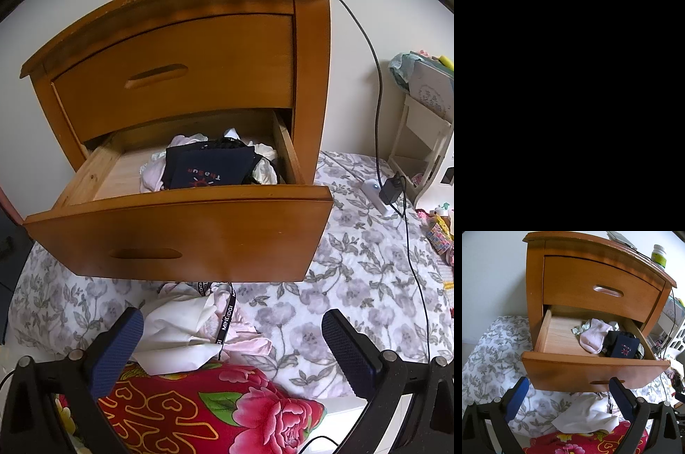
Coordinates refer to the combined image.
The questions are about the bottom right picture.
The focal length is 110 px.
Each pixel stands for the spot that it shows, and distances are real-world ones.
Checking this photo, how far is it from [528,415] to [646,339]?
3.146 feet

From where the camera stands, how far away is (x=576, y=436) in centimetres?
17.3

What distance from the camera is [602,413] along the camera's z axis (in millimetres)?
249

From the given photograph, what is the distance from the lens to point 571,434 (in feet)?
0.616

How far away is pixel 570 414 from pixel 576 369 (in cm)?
20.4

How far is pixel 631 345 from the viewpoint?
283 mm

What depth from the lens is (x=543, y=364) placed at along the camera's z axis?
0.166 m

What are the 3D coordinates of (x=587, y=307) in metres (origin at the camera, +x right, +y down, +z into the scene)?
(0.043, -0.107, 0.303)

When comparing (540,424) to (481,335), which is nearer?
(540,424)

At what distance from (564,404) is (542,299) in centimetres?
36.3

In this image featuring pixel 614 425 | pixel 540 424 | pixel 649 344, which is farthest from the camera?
pixel 649 344

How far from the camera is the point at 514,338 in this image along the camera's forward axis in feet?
1.738

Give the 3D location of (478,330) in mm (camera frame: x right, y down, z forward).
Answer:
(-976, -139, 757)

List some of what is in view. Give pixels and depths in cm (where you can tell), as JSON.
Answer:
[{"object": "green-labelled bottle", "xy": [658, 256]}, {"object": "crumpled white garment", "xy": [586, 416], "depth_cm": 23.9}, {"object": "pale pink sock", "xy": [594, 338], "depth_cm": 31.1}, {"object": "grey floral sheet", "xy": [488, 365], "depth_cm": 38.0}, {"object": "red floral blanket", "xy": [582, 443]}, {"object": "folded navy garment", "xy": [624, 348], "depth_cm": 27.7}]

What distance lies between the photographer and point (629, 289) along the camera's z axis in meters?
0.253

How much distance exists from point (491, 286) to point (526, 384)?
81.0 centimetres

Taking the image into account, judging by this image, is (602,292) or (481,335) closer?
(602,292)

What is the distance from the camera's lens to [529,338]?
547mm
